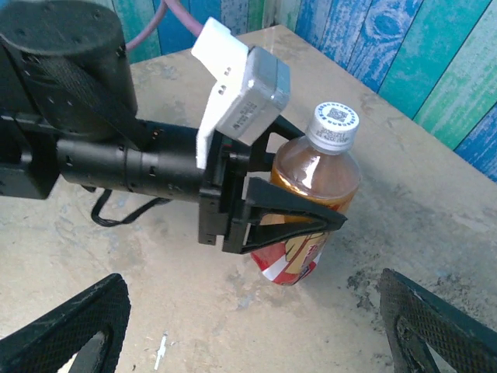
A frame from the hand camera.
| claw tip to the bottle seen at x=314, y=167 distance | 125 mm. |
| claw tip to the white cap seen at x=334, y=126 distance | 124 mm. |
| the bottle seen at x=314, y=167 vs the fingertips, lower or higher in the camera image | Higher. |
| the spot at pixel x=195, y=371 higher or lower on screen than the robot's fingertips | Lower. |
